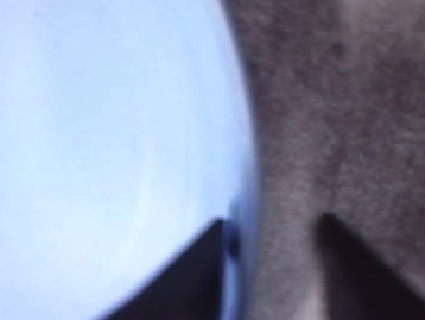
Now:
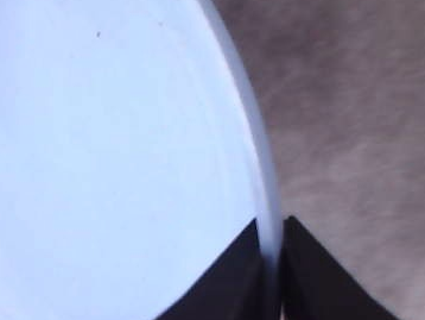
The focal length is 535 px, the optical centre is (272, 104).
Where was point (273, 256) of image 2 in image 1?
on the gripper
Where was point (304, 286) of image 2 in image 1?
on the gripper
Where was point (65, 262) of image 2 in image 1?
out of view
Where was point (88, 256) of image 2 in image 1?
out of view
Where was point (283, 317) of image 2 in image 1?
on the gripper
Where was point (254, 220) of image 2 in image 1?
on the gripper
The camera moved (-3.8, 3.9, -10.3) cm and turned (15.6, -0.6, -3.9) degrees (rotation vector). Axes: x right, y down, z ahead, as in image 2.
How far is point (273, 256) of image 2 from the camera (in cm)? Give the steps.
In image 1: it moves with the camera, so can't triangulate
Depth ≈ 10.6 cm
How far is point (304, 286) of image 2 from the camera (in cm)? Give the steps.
In image 1: it moves with the camera, so can't triangulate
Depth ≈ 8.9 cm
